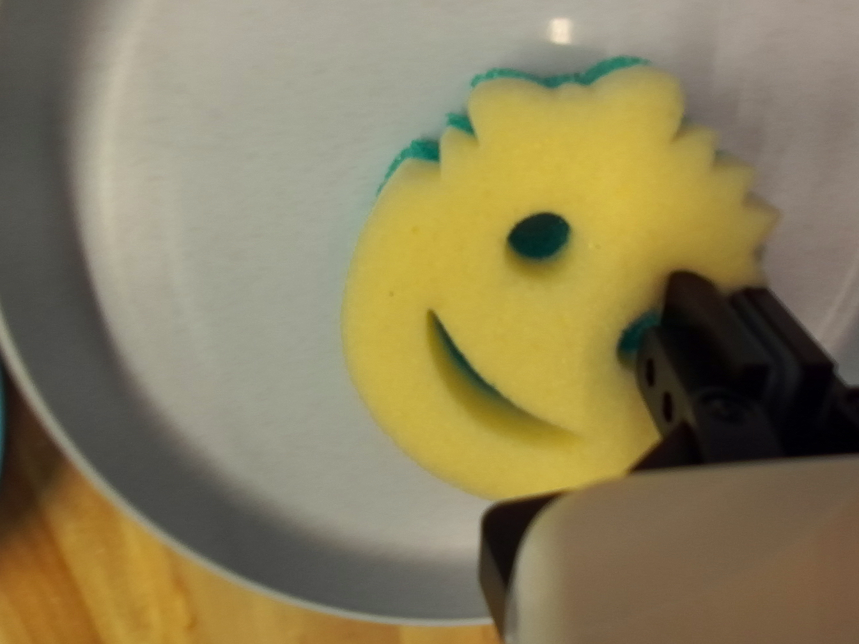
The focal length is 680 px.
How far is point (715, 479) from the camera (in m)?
0.078
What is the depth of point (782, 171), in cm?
18.7
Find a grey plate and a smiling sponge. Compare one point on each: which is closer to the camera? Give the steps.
Grey plate: pixel (188, 121), depth ~ 16.4 cm
Smiling sponge: pixel (572, 195), depth ~ 14.3 cm
Comparison: 14.3 < 16.4
Closer: smiling sponge
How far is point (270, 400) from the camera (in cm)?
20.1
